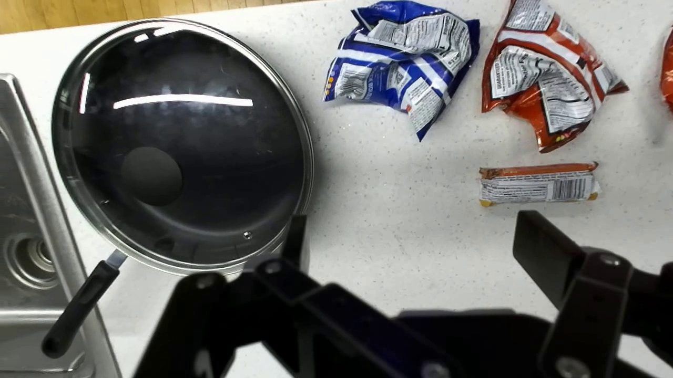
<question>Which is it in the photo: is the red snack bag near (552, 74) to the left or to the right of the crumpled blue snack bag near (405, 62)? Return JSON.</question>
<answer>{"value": "right"}</answer>
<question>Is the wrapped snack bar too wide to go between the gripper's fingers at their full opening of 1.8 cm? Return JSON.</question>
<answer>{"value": true}</answer>
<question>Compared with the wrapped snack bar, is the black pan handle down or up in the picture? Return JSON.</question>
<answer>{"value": "down"}</answer>
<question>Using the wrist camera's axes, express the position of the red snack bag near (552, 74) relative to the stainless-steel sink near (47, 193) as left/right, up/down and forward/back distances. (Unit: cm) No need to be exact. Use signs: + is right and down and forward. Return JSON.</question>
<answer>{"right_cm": 58, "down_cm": -11, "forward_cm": -14}</answer>
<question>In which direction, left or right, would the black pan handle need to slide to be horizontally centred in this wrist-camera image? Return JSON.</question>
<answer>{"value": "right"}</answer>
